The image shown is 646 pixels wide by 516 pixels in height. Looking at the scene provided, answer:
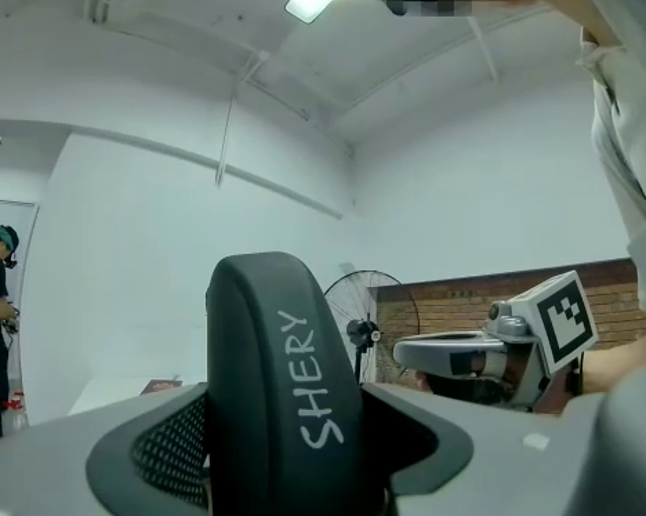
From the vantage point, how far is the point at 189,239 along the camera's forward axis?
103.7cm

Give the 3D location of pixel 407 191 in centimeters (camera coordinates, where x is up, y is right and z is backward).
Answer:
(60.4, 76.3, -185.4)

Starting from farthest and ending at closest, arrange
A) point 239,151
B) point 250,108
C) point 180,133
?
point 250,108, point 239,151, point 180,133

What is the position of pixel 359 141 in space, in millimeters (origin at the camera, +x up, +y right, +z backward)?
(1339, 446, -2326)

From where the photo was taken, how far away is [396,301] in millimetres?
1799

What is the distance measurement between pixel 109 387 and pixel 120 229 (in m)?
0.778

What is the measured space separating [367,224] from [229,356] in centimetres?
205.4

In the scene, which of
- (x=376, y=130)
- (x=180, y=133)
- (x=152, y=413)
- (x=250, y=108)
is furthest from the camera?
(x=376, y=130)

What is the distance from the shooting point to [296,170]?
1702mm

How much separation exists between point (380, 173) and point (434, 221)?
29.60 inches

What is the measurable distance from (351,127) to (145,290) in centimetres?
239.7

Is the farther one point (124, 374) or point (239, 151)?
point (239, 151)

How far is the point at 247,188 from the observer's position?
1.391 meters

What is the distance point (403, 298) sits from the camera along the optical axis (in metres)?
1.767

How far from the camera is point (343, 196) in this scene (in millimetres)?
2102

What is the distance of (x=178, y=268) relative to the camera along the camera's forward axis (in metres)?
0.959

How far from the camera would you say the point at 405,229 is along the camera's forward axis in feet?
5.917

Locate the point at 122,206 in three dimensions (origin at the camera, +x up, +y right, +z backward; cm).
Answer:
(31.9, -102.2, -78.7)

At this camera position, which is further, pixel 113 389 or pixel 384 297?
pixel 384 297

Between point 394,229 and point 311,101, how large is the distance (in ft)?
4.996

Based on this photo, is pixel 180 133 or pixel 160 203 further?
pixel 180 133

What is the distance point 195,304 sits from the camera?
3.232 feet

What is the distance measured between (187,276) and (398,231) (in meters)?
1.670
